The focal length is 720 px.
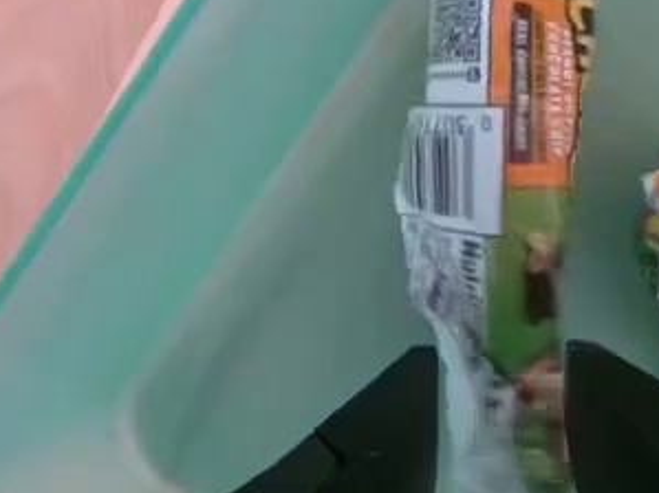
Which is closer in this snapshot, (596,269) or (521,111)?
(521,111)

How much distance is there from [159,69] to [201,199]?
2.5 centimetres

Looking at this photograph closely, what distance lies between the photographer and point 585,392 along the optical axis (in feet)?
0.272

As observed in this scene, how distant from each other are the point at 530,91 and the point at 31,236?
9.8cm

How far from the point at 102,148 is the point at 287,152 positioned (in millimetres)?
35

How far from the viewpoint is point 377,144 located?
5.37 inches

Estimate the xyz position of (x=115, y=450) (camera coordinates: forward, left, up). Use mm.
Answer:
(145, 41, -40)

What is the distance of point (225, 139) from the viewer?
0.138 meters

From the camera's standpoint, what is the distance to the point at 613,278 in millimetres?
136

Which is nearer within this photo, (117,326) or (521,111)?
(521,111)

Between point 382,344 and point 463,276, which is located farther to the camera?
point 382,344

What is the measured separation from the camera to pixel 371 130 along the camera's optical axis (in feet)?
0.447

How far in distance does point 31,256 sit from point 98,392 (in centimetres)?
2.9

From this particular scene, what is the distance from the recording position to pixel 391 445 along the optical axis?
0.070 m

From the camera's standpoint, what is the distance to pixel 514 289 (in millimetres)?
96

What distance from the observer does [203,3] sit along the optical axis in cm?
13.6

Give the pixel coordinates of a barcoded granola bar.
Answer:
(488, 177)

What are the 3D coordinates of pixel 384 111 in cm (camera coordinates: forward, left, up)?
(13.5, -1.1, 2.6)
